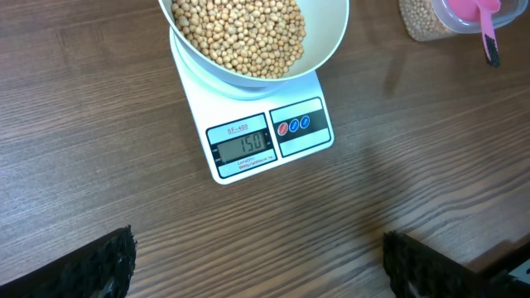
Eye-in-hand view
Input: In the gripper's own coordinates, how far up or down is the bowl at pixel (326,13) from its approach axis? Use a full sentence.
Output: In the end effector frame, the vertical misalignment between the approach axis and the bowl at pixel (326,13) is 7.7 centimetres up.
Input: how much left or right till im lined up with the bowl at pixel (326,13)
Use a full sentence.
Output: Compared with the fingertips, the bowl at pixel (326,13) sits off to the side by 6.0 centimetres to the right.
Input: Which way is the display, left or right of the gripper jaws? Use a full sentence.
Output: In this image, the display sits on the gripper's left.
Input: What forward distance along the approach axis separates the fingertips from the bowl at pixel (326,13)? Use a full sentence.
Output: The gripper's remaining advance to be level with the bowl at pixel (326,13) is 22.9 centimetres.
